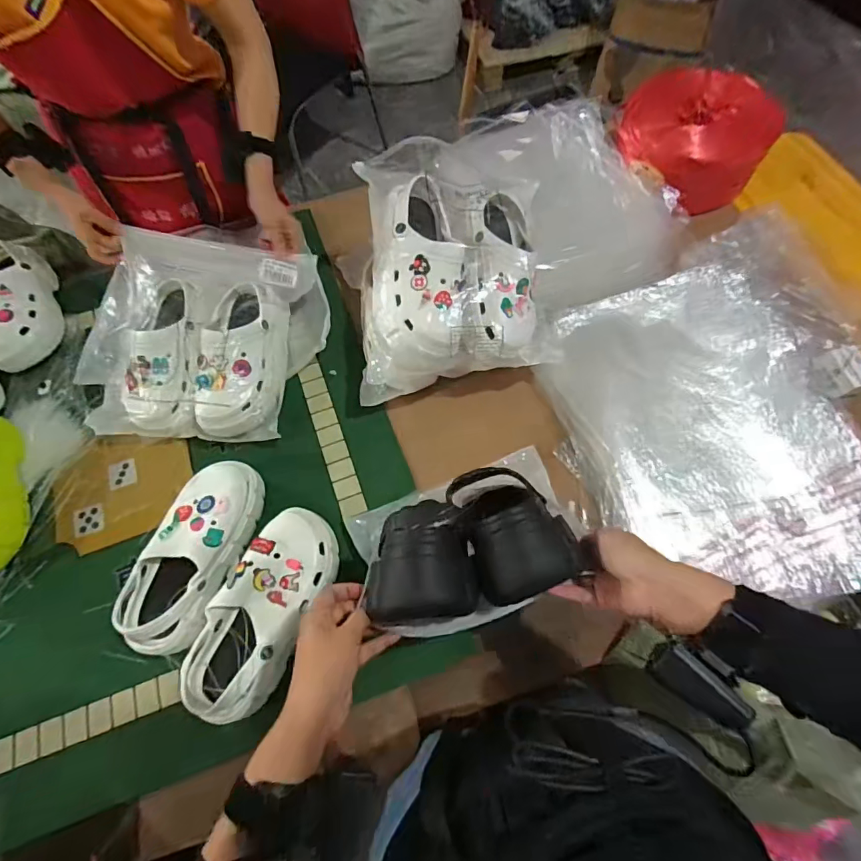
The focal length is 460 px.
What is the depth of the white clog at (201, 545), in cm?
63.1
